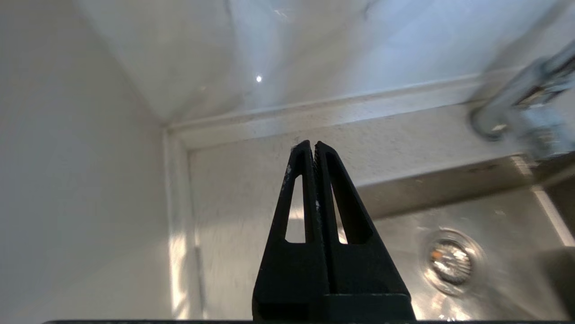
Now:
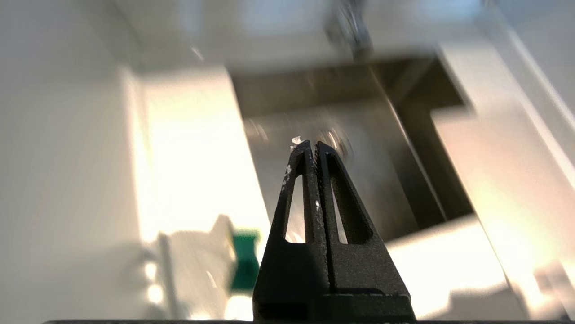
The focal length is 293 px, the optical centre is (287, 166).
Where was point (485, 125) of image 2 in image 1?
out of view
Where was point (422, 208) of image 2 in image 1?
out of view
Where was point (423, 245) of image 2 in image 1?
out of view
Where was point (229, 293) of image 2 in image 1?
out of view
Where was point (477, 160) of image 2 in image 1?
out of view
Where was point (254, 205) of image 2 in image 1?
out of view
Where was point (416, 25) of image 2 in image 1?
out of view
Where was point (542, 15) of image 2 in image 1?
out of view
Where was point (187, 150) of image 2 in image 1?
out of view
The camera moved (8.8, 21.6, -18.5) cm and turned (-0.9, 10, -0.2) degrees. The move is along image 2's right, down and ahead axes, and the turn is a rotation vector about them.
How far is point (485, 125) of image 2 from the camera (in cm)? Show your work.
In image 1: out of view, so can't triangulate
Estimated depth ≈ 64.5 cm
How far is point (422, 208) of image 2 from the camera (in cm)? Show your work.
In image 1: out of view, so can't triangulate
Estimated depth ≈ 73.9 cm
